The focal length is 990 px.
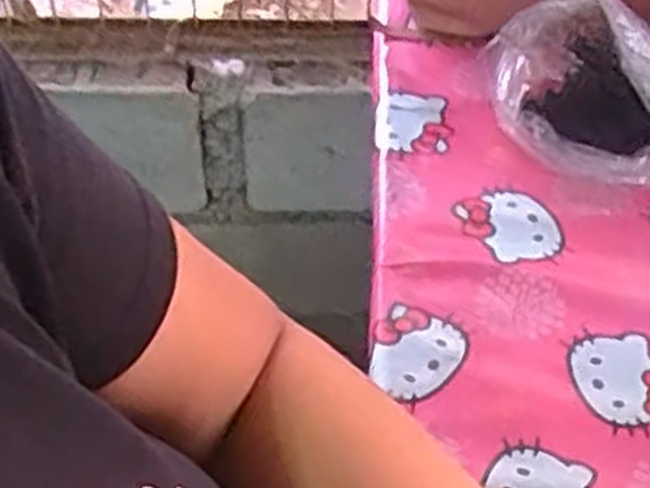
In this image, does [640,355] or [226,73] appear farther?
[226,73]

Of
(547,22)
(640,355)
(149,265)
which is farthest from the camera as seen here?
(547,22)

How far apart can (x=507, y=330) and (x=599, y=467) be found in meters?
0.12

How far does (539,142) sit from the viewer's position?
2.670 ft

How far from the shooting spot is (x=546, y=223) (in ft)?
2.55

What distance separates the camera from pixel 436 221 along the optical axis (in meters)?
0.78

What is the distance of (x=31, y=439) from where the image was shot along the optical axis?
0.843ft

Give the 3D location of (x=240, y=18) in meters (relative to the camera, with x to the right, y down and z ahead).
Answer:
(-0.100, -0.267, 1.203)

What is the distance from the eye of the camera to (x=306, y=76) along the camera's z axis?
1213mm

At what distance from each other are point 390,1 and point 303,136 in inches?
13.82

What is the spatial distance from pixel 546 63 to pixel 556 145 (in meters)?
0.08

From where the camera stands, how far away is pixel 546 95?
84.5 cm

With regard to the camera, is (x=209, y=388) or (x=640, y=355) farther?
(x=640, y=355)

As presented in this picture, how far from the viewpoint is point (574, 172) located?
2.658 feet

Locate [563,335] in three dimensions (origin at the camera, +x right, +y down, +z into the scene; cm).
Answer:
(17.3, 6.7, 70.7)

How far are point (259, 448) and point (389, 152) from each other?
490 mm

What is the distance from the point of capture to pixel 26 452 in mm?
255

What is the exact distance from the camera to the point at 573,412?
663 mm

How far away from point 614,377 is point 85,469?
493 millimetres

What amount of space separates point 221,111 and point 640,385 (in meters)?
0.68

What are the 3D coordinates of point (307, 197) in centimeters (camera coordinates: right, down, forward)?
(-2.4, -6.2, 135.8)

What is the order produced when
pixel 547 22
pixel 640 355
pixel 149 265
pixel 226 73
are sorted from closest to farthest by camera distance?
pixel 149 265 < pixel 640 355 < pixel 547 22 < pixel 226 73
